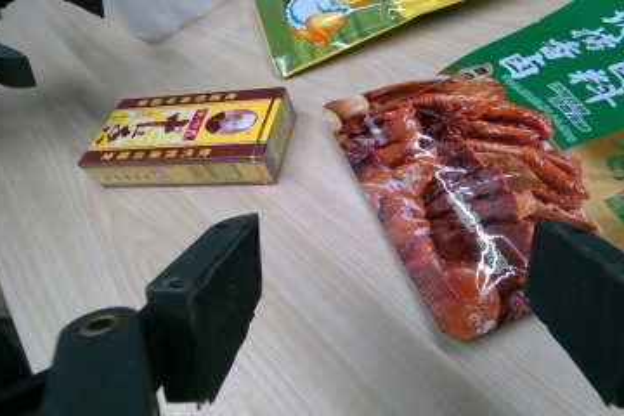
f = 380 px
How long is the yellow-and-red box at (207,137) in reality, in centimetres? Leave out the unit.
12.4
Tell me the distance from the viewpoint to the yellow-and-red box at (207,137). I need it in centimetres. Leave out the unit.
21.5
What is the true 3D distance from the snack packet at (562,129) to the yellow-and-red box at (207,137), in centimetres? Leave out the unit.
19.2
